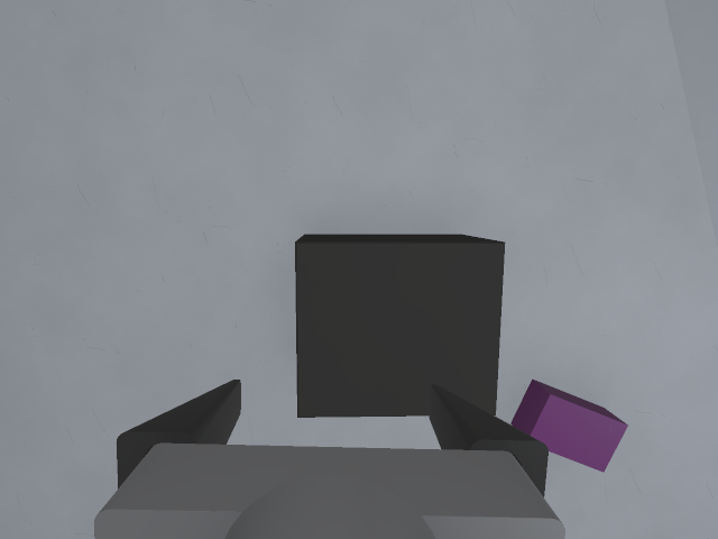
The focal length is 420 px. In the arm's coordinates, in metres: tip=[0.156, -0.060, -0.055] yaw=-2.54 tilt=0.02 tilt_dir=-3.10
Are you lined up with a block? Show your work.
Block: at (569, 425)
Spot straight below the gripper: (335, 372)
Error right in the picture ≈ 0.144 m
Error up in the picture ≈ -0.049 m
Picture right, in the arm's axes = (cos(yaw), sin(yaw)) = (cos(-2.54), sin(-2.54)) = (-0.824, -0.566)
Picture up, in the arm's axes = (-sin(yaw), cos(yaw)) = (0.566, -0.824)
Move = error right × picture right + error up × picture up = 0.144 × (-0.824, -0.566) + (-0.049) × (0.566, -0.824) = (-0.146, -0.041) m
New position = tip + move = (0.156, -0.060) + (-0.146, -0.041) = (0.010, -0.101) m
Length of the move = √((-0.146)² + (-0.041)²) = 0.152 m
Lined up (within 0.02 m)? 0.152 ≥ 0.02, so no
